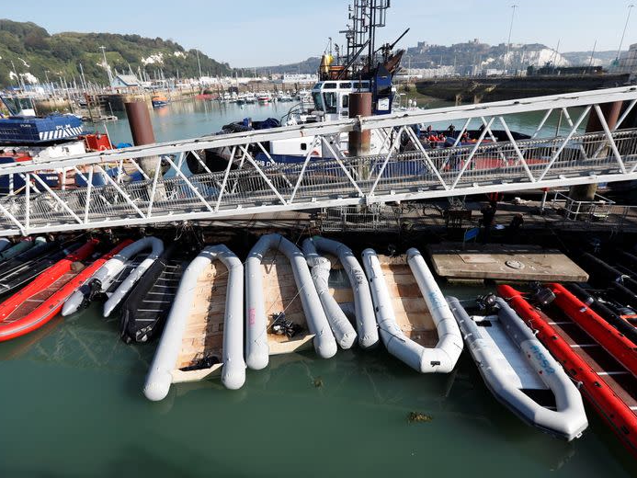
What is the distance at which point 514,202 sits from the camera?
16873mm

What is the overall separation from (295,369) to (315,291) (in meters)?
2.44

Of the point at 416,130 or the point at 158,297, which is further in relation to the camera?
the point at 416,130

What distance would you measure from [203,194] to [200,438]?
32.9ft

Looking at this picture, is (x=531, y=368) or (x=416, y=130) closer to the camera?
(x=531, y=368)

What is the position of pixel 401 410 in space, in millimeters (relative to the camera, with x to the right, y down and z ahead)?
(2124, 4409, 8540)

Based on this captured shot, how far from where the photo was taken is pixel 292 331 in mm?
10105

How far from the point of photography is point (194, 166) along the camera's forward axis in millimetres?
26300

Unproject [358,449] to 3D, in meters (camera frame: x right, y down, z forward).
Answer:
(0.92, 4.90, 7.73)

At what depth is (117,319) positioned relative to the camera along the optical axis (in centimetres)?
1161

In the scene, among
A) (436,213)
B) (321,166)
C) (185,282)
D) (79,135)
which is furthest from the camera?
(79,135)

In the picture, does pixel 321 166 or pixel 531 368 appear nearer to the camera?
pixel 531 368

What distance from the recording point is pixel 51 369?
10052mm

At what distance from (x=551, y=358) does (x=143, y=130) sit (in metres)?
17.3

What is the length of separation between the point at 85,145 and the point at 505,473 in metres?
34.0

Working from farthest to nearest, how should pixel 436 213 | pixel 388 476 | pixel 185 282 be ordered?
pixel 436 213
pixel 185 282
pixel 388 476

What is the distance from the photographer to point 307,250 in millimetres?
13318

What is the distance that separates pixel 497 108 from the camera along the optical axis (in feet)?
32.7

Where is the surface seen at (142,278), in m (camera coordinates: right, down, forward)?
(-6.55, 1.48, 12.16)

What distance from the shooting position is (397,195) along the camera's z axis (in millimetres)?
11397

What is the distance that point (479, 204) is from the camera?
17196 mm

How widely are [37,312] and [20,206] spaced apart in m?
6.25

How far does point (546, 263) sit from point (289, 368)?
34.5 ft
